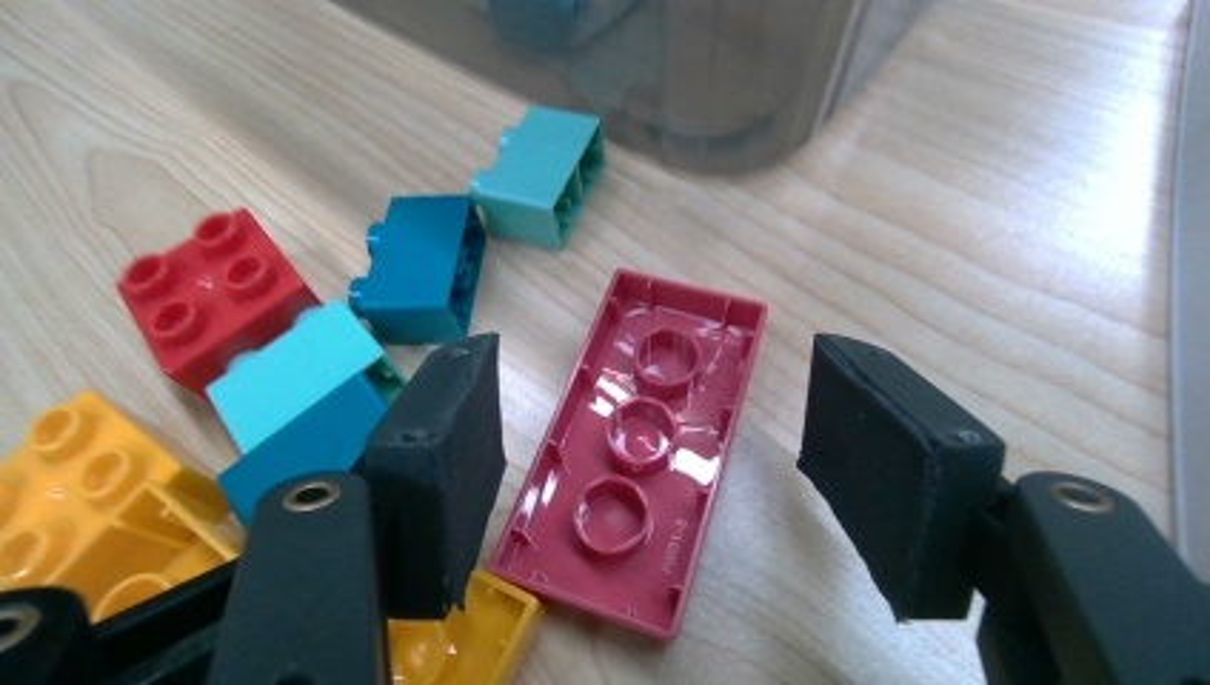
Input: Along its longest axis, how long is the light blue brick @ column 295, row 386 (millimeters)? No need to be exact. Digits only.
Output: 31
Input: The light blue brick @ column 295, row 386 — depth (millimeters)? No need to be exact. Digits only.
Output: 121
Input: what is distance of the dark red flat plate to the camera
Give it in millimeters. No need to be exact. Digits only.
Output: 103
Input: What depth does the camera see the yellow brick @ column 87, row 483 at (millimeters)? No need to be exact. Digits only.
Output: 109
